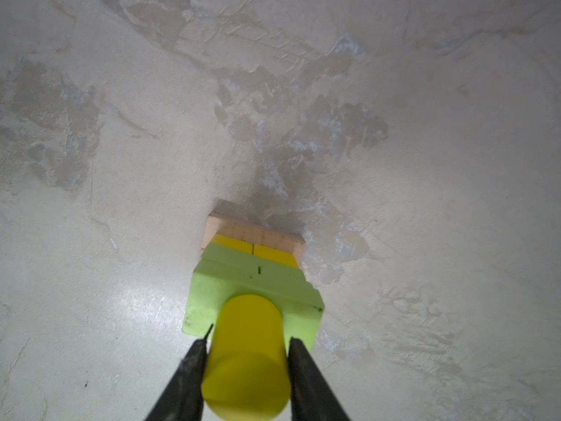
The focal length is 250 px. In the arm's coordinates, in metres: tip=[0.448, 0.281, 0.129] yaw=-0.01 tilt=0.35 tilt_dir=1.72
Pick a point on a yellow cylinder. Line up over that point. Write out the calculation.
Yellow cylinder: pixel (245, 387)
Going straight down, the gripper lands at: (245, 358)
Gap right in the picture ≈ 0.001 m
Gap up in the picture ≈ 0.003 m
Picture right, in the arm's axes = (cos(yaw), sin(yaw)) = (cos(-0.01), sin(-0.01)) = (1.000, -0.010)
Picture up, in the arm's axes = (-sin(yaw), cos(yaw)) = (0.010, 1.000)
Move = gap right × picture right + gap up × picture up = 0.001 × (1.000, -0.010) + 0.003 × (0.010, 1.000) = (0.001, 0.003) m
Target = tip + move = (0.448, 0.281) + (0.001, 0.003) = (0.449, 0.284) m
Distance to move = √(0.001² + 0.003²) = 0.003 m
Lined up to begin with (within 0.02 m)? 0.003 < 0.02, so yes
